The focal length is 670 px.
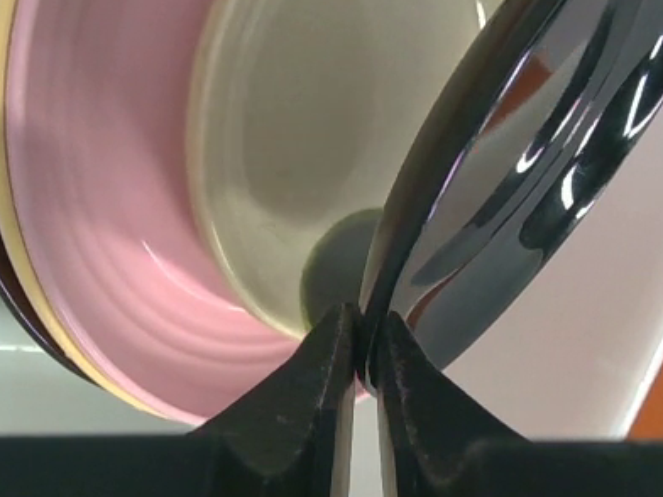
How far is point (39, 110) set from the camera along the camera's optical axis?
0.448 ft

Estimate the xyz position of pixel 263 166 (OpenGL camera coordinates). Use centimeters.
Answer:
(-1.9, 2.3, -18.6)

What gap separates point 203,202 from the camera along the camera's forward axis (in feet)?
0.566

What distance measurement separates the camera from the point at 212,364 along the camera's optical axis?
0.195 meters

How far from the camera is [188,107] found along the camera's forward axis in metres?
0.164

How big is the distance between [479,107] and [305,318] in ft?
0.381

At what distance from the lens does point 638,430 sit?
1.244 feet

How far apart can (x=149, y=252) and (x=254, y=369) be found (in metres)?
0.054

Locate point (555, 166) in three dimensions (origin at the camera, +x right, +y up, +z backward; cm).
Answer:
(6.0, 2.2, -17.5)

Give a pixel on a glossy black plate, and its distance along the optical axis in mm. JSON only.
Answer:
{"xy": [587, 119], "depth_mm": 169}

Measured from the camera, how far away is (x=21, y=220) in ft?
0.442

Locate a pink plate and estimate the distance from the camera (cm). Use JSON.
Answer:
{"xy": [131, 168], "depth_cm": 16.2}

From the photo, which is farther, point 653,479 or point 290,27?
point 290,27

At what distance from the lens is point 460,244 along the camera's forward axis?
0.161 m

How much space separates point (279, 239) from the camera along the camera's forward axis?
0.200m

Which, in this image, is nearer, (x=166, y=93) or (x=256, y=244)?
(x=166, y=93)

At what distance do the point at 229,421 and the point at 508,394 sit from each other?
0.260 meters

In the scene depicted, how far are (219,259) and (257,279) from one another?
0.060 feet

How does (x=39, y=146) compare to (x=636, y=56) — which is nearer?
(x=39, y=146)
